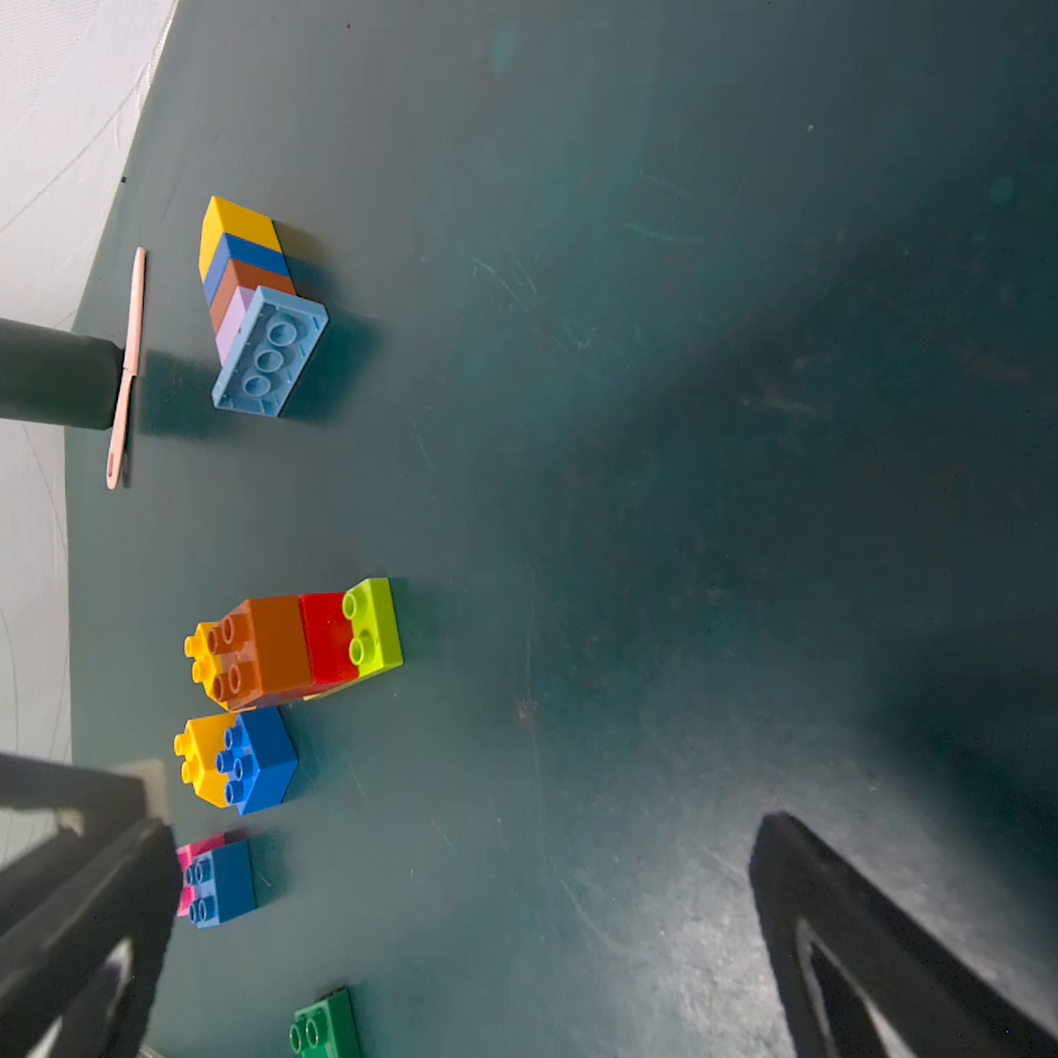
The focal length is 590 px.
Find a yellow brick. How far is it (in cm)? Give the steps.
Location: (230, 218)
Endpoints: (201, 240), (267, 217)
Size in pixels = √((267 - 201)² + (240 - 217)²) = 70 px
Real size ≈ 3.6 cm
Depth = focal length · real size / size in pixels = 590 · 3.6 / 70 = 30.3 cm
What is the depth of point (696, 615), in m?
0.138
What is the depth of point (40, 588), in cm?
73.7
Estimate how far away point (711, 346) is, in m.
0.139
